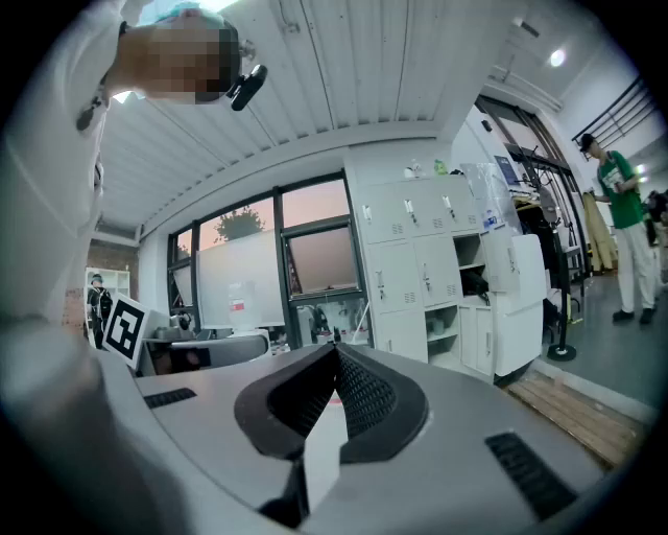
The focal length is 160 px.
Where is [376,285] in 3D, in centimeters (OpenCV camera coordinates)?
(24.3, 11.1, 95.7)

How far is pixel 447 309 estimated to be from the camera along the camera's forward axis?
100.3 centimetres

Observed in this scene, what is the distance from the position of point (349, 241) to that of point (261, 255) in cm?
110.8

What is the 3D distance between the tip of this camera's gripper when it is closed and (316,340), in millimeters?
1899

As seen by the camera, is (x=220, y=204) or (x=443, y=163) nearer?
(x=443, y=163)

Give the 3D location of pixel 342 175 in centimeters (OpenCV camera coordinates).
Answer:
(7.5, -116.3, 181.9)

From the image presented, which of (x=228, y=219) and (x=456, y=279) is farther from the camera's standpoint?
(x=228, y=219)

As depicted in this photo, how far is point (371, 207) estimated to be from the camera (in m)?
1.007

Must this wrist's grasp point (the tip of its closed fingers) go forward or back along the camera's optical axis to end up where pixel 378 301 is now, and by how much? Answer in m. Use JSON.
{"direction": "forward", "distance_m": 0.840}

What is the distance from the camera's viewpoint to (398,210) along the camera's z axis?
97.7 cm

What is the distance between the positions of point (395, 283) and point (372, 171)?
1.224 m

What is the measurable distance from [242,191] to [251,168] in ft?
1.285

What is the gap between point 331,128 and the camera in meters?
1.438

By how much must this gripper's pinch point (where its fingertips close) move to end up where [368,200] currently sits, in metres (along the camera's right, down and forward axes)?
(0.224, -0.512, 0.907)

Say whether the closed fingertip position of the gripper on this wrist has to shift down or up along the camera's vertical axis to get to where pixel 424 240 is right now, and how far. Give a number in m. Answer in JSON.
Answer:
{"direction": "up", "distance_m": 0.226}

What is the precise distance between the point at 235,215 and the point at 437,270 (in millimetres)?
2601

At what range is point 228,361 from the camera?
0.119 meters

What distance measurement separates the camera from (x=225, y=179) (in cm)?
169.4

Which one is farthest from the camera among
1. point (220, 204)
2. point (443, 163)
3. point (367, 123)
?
point (220, 204)

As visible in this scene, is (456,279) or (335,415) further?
(456,279)

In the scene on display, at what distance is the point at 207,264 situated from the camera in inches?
81.88

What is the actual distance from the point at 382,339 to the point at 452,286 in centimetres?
55.9

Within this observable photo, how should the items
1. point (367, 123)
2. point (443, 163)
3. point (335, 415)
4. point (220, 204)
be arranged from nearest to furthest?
1. point (335, 415)
2. point (443, 163)
3. point (367, 123)
4. point (220, 204)

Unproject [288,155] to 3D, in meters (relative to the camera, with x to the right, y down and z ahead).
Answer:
(-0.559, -1.306, 1.570)

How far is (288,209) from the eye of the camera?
6.362 ft

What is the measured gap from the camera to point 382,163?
1473 mm

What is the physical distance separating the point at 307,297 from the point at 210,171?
84.97 inches
